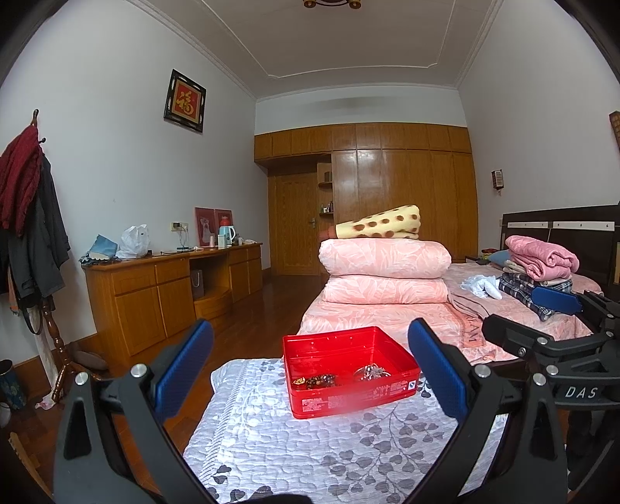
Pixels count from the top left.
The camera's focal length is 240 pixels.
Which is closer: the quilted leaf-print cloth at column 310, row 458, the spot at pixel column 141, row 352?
the quilted leaf-print cloth at column 310, row 458

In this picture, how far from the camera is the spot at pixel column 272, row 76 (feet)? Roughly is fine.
roughly 10 feet

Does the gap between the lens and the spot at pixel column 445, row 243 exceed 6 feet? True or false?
true

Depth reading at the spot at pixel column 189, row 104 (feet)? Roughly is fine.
roughly 7 feet

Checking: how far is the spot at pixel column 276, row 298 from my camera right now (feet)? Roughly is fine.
roughly 9 feet

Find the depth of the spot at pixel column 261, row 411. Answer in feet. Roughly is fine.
roughly 1 foot

